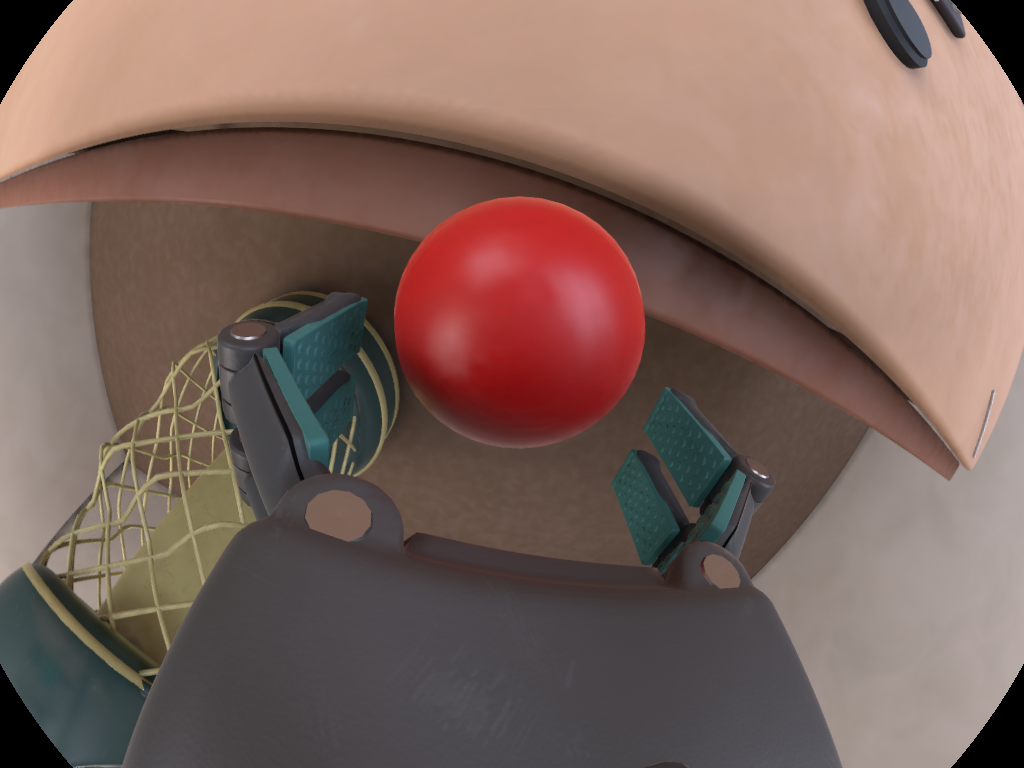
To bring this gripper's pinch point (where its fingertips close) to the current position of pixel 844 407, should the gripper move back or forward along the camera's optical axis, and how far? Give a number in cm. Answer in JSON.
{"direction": "forward", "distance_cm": 7.5}

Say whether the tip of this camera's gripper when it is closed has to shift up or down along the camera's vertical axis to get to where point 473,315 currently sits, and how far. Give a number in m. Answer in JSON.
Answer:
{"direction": "up", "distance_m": 0.018}

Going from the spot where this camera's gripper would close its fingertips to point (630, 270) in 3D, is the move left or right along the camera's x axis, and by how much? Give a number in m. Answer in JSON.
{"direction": "right", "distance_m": 0.024}

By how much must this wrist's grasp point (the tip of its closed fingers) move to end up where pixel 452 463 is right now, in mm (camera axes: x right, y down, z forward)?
(-190, 250, 978)

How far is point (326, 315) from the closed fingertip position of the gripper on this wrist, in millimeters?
70

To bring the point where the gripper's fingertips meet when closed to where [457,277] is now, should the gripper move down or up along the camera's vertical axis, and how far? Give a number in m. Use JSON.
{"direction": "up", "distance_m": 0.024}

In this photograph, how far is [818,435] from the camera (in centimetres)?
111.6

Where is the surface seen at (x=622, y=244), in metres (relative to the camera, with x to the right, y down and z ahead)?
(0.054, -0.069, 0.158)

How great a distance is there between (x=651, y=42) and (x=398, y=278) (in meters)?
0.86

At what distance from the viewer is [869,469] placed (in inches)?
41.75

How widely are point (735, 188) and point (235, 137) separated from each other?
0.26m

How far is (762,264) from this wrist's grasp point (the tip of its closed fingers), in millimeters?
139

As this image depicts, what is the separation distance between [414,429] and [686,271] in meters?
0.99

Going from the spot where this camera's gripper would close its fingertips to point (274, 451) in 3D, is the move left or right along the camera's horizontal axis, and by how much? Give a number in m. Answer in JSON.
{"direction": "left", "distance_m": 0.034}

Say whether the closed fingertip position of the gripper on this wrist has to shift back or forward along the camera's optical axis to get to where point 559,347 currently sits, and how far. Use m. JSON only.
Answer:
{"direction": "back", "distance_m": 0.075}

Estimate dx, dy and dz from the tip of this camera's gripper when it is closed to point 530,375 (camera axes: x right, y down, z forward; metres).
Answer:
(0.006, -0.009, -0.073)

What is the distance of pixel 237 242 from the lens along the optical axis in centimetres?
77.1

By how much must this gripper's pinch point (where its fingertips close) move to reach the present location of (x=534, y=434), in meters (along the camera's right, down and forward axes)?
(0.007, 0.002, -0.064)

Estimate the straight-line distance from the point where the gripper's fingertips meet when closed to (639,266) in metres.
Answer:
0.10

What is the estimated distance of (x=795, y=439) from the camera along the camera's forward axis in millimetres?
1116
